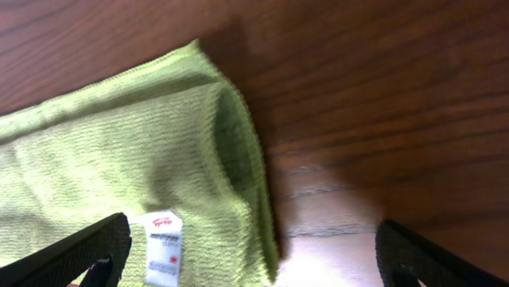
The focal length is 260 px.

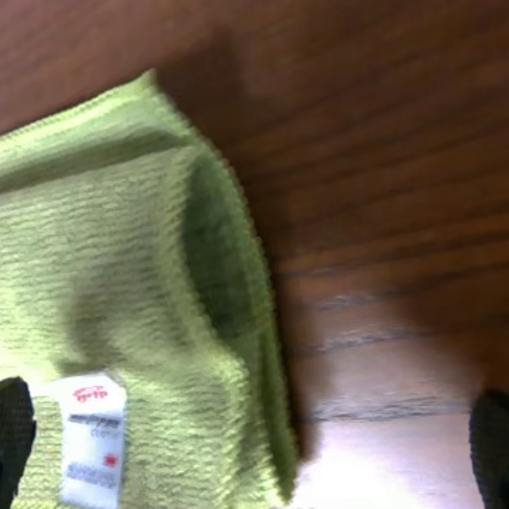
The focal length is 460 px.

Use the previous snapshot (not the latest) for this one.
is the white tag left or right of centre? Left.
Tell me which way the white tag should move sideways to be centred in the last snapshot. Right.
